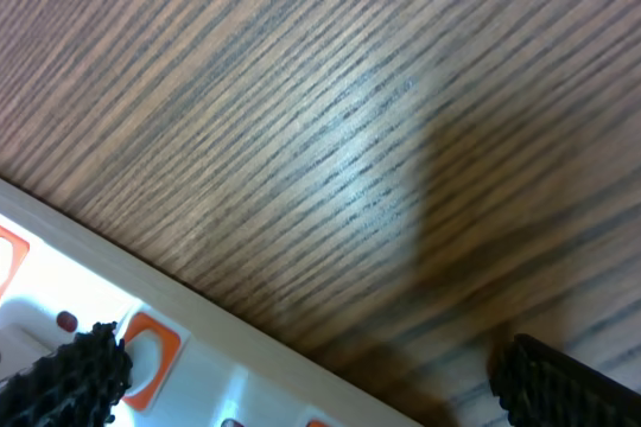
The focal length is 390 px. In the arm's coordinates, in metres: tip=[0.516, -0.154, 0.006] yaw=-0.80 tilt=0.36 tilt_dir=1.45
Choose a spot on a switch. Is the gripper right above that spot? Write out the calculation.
Switch: at (148, 348)
Going straight down, the gripper lands at: (334, 322)
Offset right in the picture ~ -0.046 m
Offset up in the picture ~ -0.003 m
Picture right, in the arm's axes = (cos(yaw), sin(yaw)) = (cos(-0.80), sin(-0.80)) = (0.697, -0.717)
Picture up, in the arm's axes = (-sin(yaw), cos(yaw)) = (0.717, 0.697)
Move = offset right * picture right + offset up * picture up = -0.046 * (0.697, -0.717) + (-0.003) * (0.717, 0.697) = (-0.034, 0.031) m
New position = tip + move = (0.516, -0.154) + (-0.034, 0.031) = (0.482, -0.123) m
Length of the move = sqrt((-0.034)**2 + 0.031**2) = 0.046 m
Lined up (within 0.02 m)? 0.046 >= 0.02, so no
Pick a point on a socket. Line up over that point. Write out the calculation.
Socket: at (67, 322)
Going straight down, the gripper lands at: (334, 322)
Offset right in the picture ~ -0.070 m
Offset up in the picture ~ 0.003 m
Picture right, in the arm's axes = (cos(yaw), sin(yaw)) = (cos(-0.80), sin(-0.80)) = (0.697, -0.717)
Picture up, in the arm's axes = (-sin(yaw), cos(yaw)) = (0.717, 0.697)
Move = offset right * picture right + offset up * picture up = -0.070 * (0.697, -0.717) + 0.003 * (0.717, 0.697) = (-0.047, 0.052) m
New position = tip + move = (0.516, -0.154) + (-0.047, 0.052) = (0.469, -0.102) m
Length of the move = sqrt((-0.047)**2 + 0.052**2) = 0.070 m
Lined up before the move (within 0.02 m)? 0.070 >= 0.02, so no
